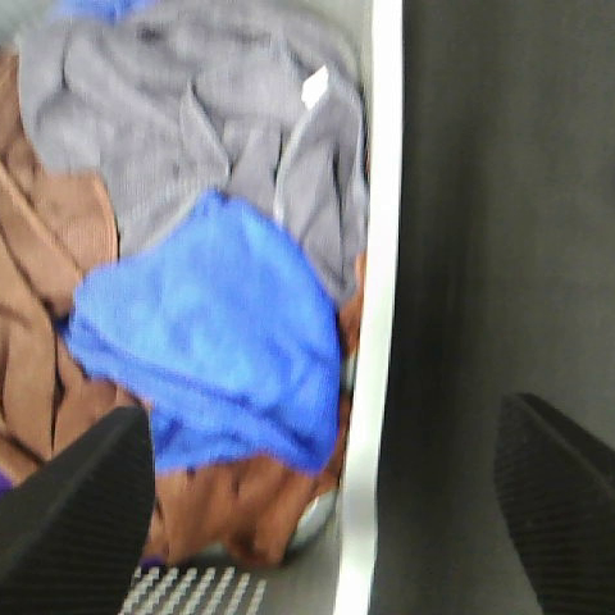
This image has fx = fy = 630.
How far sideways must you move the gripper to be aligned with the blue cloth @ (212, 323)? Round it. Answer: Left: 2in.
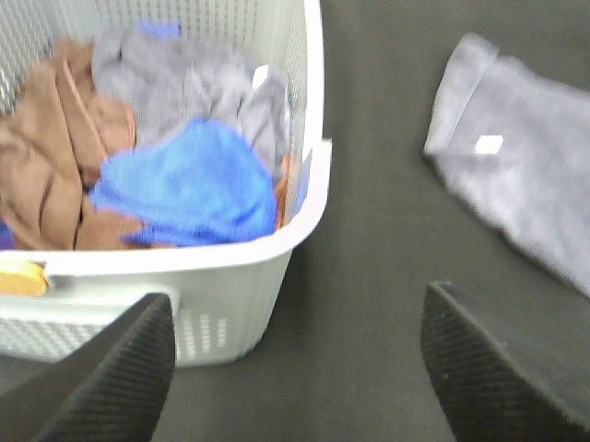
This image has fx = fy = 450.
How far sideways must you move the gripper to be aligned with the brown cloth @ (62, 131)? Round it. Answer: Left: 7in.
